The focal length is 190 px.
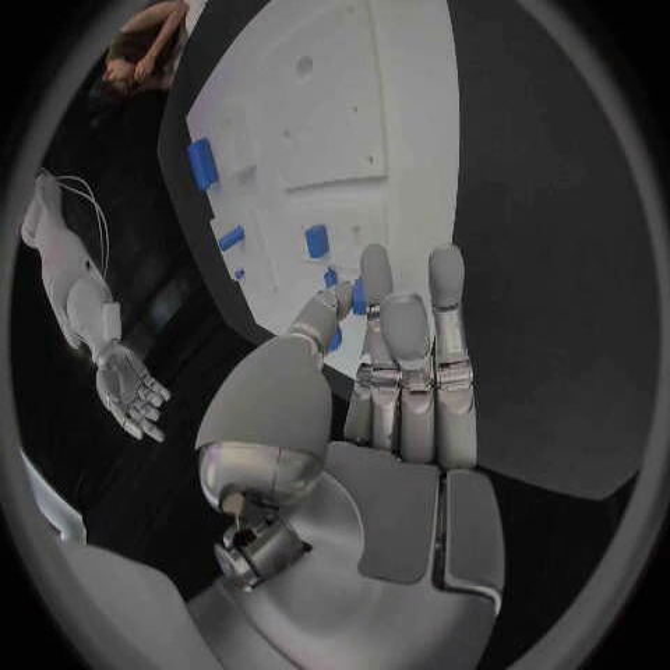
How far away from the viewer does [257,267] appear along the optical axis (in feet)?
0.928

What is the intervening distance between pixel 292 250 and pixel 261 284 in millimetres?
123

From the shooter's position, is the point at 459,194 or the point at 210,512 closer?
the point at 459,194

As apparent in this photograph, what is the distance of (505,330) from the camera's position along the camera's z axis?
12.6 centimetres

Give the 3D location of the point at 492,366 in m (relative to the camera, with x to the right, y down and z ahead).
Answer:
(0.155, 0.026, 0.152)

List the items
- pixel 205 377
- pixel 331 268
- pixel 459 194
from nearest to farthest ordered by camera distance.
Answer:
pixel 459 194
pixel 331 268
pixel 205 377

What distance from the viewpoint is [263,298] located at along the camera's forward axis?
0.341m

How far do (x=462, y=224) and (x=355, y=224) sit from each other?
0.086m

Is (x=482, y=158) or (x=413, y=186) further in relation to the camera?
(x=413, y=186)

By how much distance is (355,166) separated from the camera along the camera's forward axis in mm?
120

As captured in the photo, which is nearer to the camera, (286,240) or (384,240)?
(384,240)

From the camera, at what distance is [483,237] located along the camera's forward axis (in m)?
0.105

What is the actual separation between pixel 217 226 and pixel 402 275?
33.1 centimetres

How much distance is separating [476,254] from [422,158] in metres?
0.069

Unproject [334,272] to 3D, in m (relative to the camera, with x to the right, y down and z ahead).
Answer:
(-0.005, -0.052, 0.196)

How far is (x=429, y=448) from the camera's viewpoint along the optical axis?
0.248 feet

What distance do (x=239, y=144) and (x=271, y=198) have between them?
0.214 ft

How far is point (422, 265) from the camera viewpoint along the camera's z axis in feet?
0.463

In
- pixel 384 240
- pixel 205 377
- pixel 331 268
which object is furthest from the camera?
pixel 205 377

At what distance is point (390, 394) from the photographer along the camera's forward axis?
0.285 feet

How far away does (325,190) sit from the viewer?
0.151 m

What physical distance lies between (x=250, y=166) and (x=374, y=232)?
0.159 meters

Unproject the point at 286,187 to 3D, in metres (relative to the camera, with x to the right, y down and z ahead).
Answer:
(-0.052, -0.118, 0.164)
